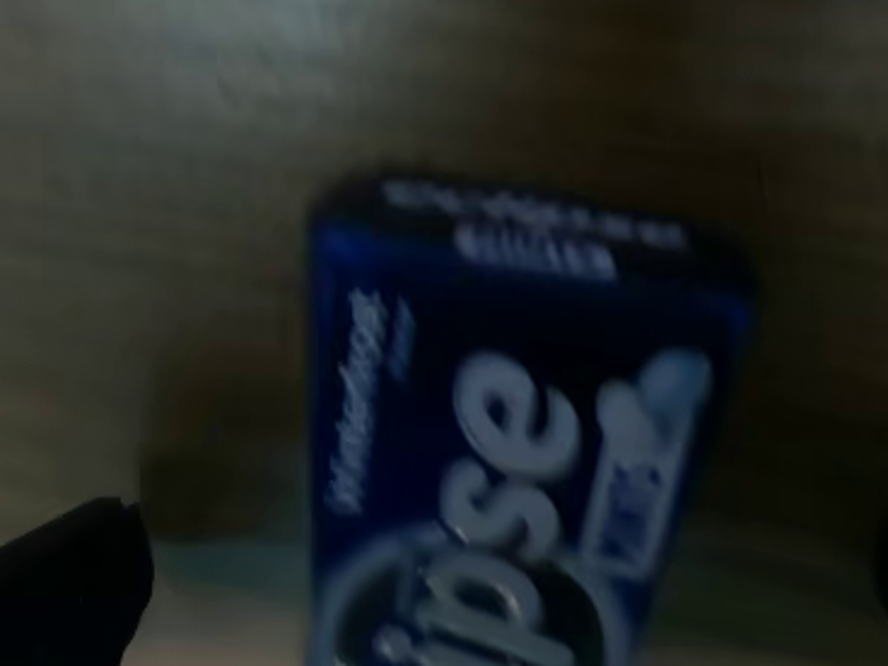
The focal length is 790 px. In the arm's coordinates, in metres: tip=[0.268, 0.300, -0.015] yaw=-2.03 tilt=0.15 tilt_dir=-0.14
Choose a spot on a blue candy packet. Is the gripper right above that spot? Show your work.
Blue candy packet: pixel (527, 462)
Spot straight below the gripper: (524, 508)
Offset right in the picture ≈ 0.001 m
Offset up in the picture ≈ 0.022 m
Picture right, in the arm's axes = (cos(yaw), sin(yaw)) = (cos(-2.03), sin(-2.03)) = (-0.443, -0.896)
Picture up, in the arm's axes = (-sin(yaw), cos(yaw)) = (0.896, -0.443)
Move = offset right · picture right + offset up · picture up = 0.001 · (-0.443, -0.896) + 0.022 · (0.896, -0.443) = (0.019, -0.011) m
Goal = tip + move = (0.268, 0.300) + (0.019, -0.011) = (0.287, 0.289) m
Length of the move = √(0.019² + (-0.011)²) = 0.022 m
Lined up (within 0.02 m)? 0.022 ≥ 0.02, so no
